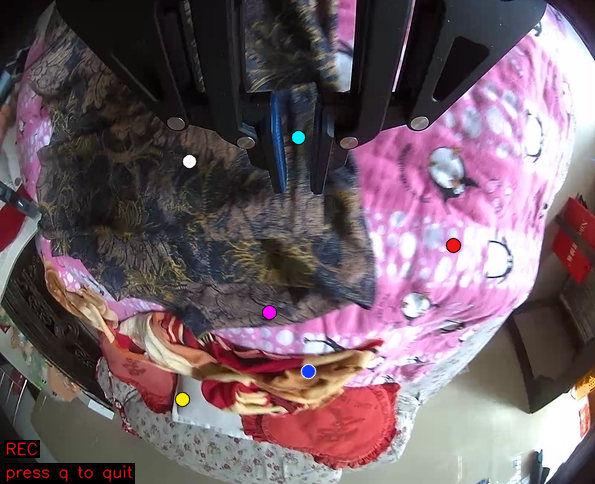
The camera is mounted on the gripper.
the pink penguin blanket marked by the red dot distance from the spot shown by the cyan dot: 0.163m
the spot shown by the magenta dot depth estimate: 0.196m
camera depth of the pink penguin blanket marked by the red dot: 0.177m
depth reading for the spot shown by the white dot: 0.157m
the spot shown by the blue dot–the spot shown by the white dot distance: 0.247m
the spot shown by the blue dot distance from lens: 0.235m
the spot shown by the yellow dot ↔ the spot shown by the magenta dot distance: 0.652m
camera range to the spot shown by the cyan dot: 0.151m
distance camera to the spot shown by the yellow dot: 0.525m
